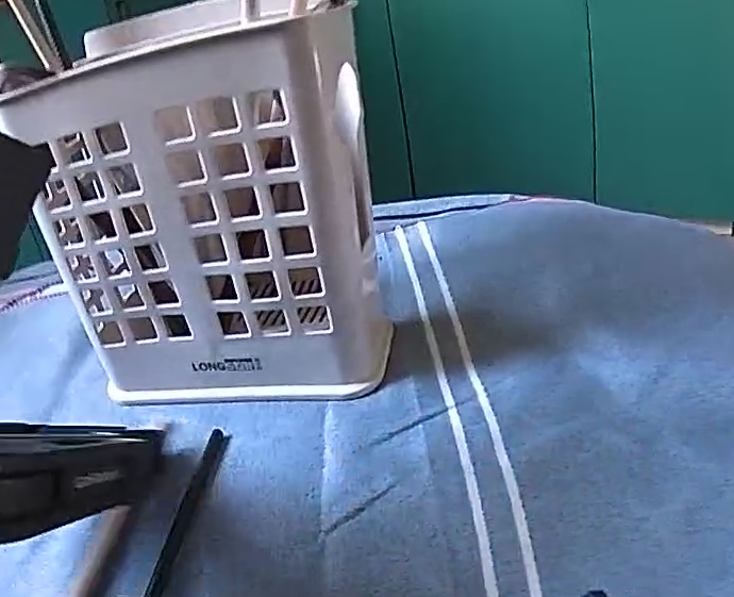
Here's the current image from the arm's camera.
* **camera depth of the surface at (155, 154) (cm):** 23.1
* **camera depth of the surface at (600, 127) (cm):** 137.3
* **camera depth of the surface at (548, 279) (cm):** 32.5
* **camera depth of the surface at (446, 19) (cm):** 132.4
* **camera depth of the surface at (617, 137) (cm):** 137.4
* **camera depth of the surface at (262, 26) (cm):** 19.9
